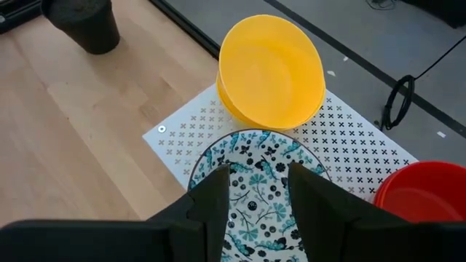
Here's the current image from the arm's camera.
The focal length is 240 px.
Question: How much further along its pointing direction must the tool tip go to reach the level of the white rack at x=349, y=146? Tell me briefly.
Answer: Estimated 156 millimeters.

Question: How much further along its pointing direction must the tool tip go to reach the level of the yellow bowl at x=271, y=69? Tell me briefly.
Answer: Estimated 203 millimeters.

Question: Relative to the TCP, is the white rack at x=349, y=146 off to the right? (yes/no)
Answer: Yes

Question: Test item: indicate whether the yellow bowl at x=271, y=69 is located left or right of the gripper. Tell me briefly.
Answer: Pretty sure it's right.

